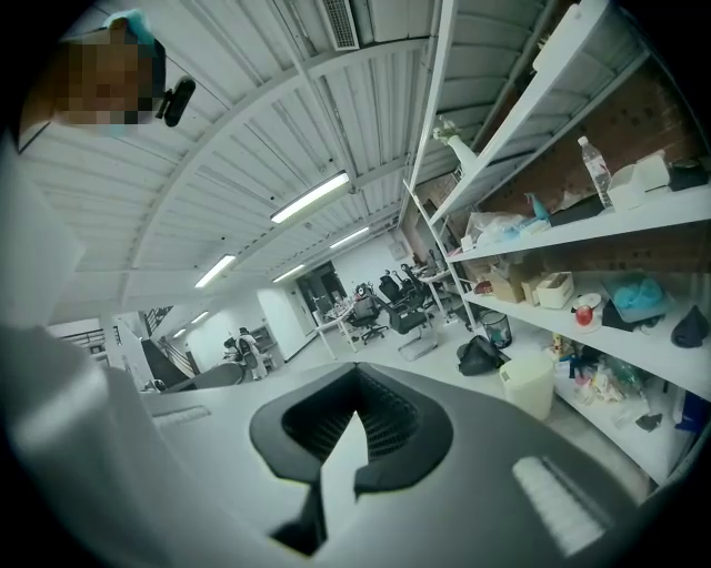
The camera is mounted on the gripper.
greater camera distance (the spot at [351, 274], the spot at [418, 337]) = The spot at [351, 274].
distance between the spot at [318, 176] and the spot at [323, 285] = 296 cm.
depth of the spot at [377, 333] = 325 cm.
